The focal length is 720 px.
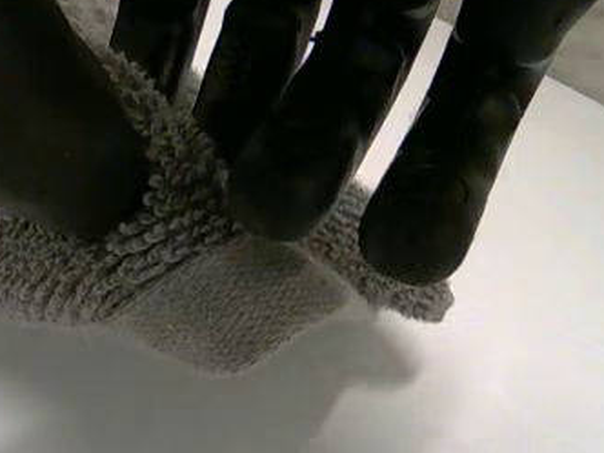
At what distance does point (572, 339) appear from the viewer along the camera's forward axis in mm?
307

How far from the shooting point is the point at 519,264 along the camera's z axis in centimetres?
34.5

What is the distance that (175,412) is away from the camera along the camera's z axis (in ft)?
0.609

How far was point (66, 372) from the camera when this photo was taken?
7.10 inches

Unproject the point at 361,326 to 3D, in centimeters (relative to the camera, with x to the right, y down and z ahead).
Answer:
(2.0, 3.5, 25.3)

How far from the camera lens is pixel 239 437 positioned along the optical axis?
18.9 centimetres

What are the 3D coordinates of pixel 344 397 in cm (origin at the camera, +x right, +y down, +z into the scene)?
(1.3, 5.2, 22.1)

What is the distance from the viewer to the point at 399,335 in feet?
0.852

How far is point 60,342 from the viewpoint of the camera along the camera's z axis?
0.611ft

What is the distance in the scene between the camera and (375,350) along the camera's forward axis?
0.810ft

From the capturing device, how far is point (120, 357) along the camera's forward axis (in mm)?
191

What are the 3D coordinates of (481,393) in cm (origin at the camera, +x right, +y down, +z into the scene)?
(6.0, 5.7, 25.2)
